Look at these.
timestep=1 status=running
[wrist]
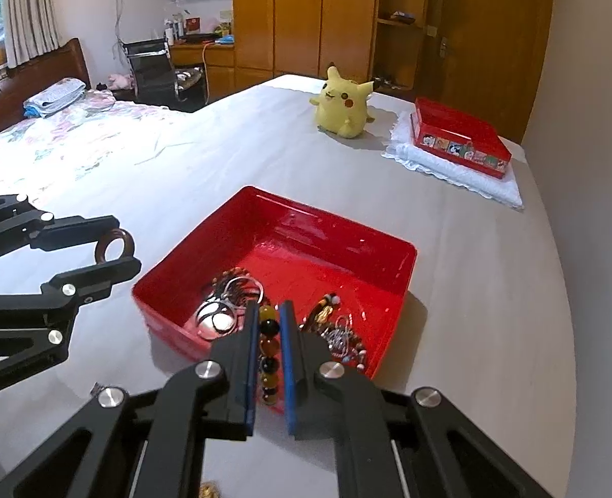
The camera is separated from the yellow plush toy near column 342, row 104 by 64.6 cm.
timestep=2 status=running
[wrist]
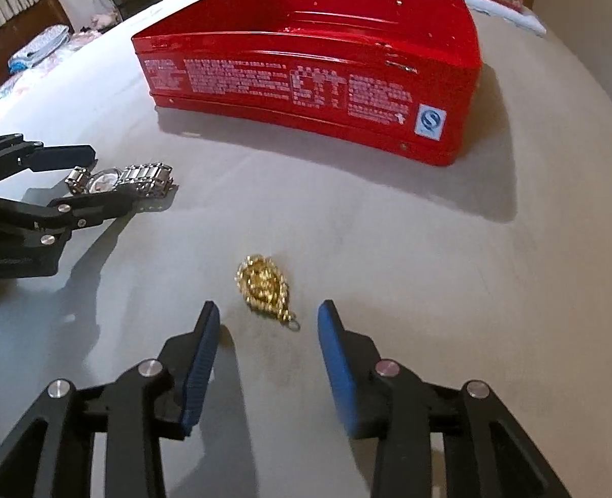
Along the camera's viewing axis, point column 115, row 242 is 15.2 cm out.
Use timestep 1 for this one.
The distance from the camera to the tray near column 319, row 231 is 42.1 cm.
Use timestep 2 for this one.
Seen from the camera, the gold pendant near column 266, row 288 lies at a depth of 13.2 cm.
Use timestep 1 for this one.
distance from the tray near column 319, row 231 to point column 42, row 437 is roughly 43.4 cm
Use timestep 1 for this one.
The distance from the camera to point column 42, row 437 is 19.7 cm.
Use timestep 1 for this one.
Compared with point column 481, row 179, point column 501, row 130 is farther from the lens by 155.6 cm.
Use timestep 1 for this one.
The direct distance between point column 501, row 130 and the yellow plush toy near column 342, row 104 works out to 232.5 cm.
